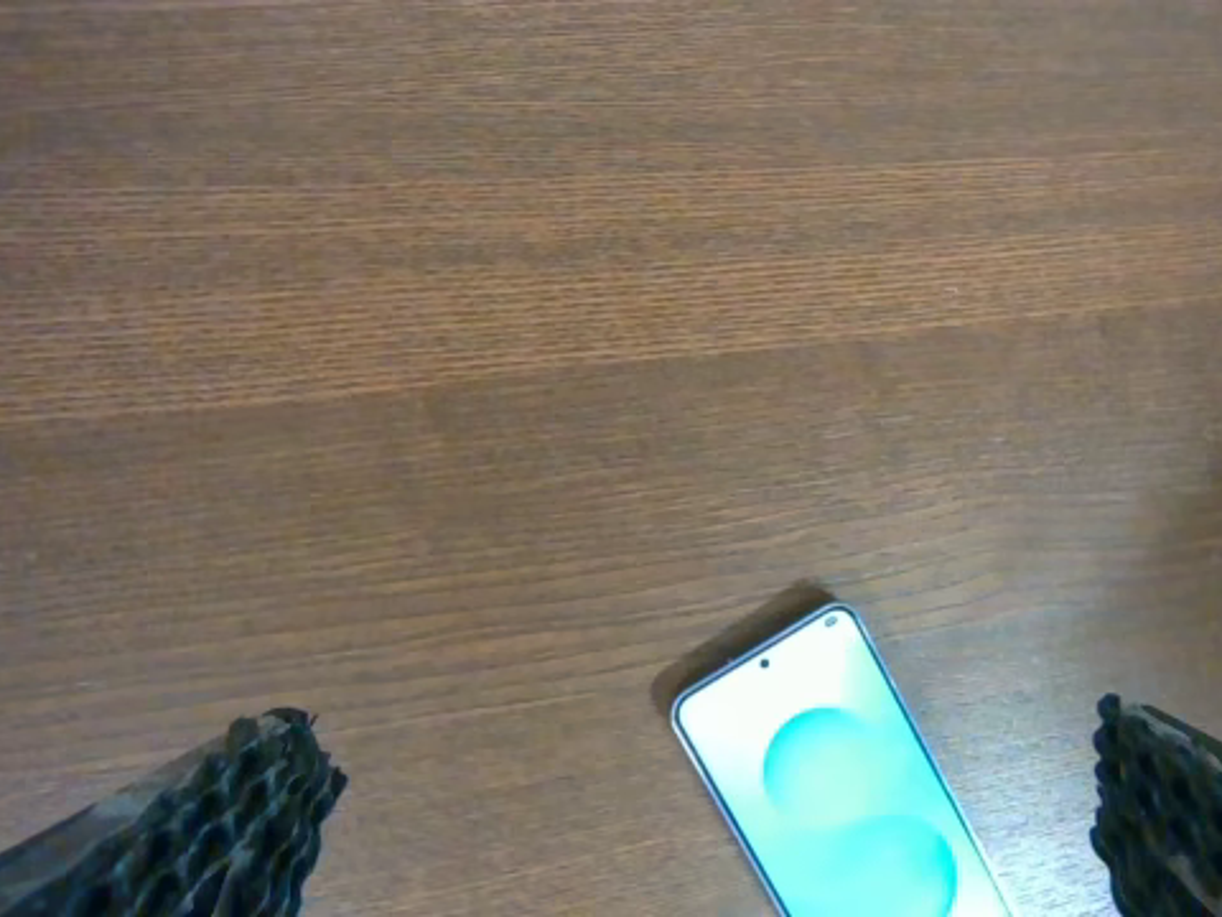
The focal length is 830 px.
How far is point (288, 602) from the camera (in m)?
0.25
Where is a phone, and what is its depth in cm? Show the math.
Position in the image: (795, 727)
Endpoints: (747, 850), (927, 754)
Span in the image = √((927 - 747)² + (850 - 754)²) = 204 px
Actual span ≈ 6.8 cm
Depth = focal length × actual span / span in the image = 830 × 6.8 / 204 = 27.7 cm
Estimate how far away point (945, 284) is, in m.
0.29
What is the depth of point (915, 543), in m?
0.29
